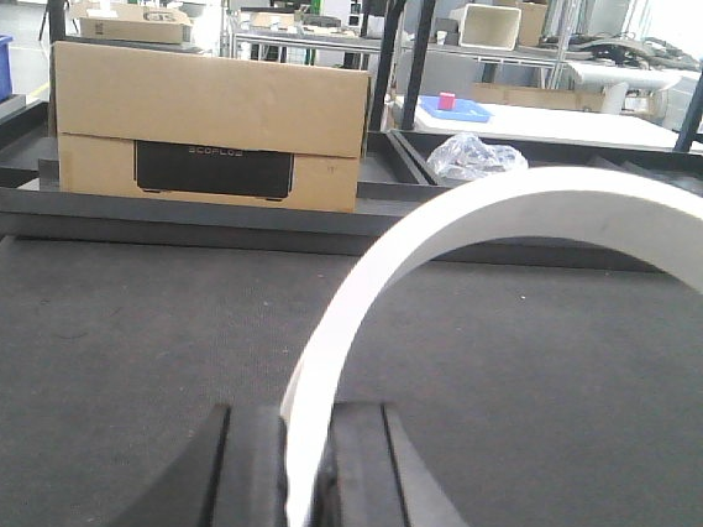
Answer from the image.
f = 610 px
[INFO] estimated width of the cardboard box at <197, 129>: 21 cm
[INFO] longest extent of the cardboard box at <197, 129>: 45 cm
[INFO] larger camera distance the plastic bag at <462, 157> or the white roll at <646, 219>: the plastic bag
